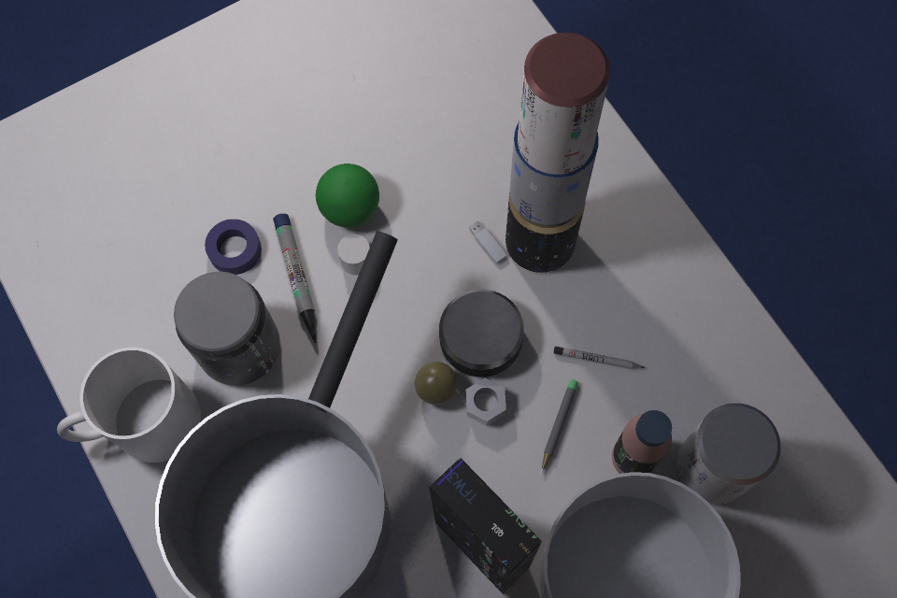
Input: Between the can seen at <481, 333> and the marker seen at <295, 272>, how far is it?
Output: 8.1 in
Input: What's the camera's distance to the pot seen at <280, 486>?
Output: 41.9 in
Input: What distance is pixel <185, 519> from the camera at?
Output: 40.6 in
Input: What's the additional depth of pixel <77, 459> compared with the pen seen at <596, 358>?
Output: 34.6 in
